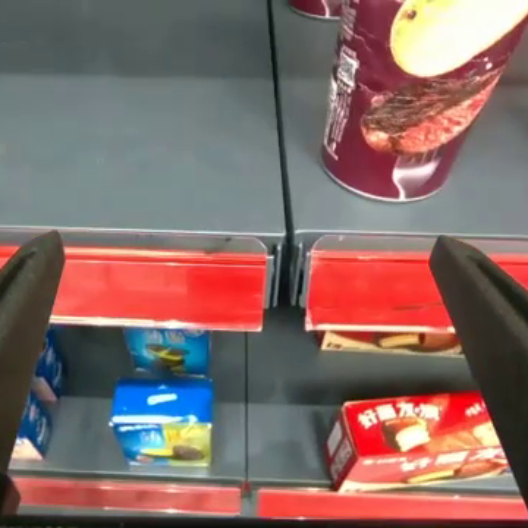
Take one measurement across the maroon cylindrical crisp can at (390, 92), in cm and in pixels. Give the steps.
Actual size ≈ 6.3 cm
Edges: (330, 85), (484, 103)
Size in the image = √((484 − 330)² + (103 − 85)²) = 155 px
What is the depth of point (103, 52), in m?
0.324
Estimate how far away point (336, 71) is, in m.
0.211
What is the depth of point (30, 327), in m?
0.099
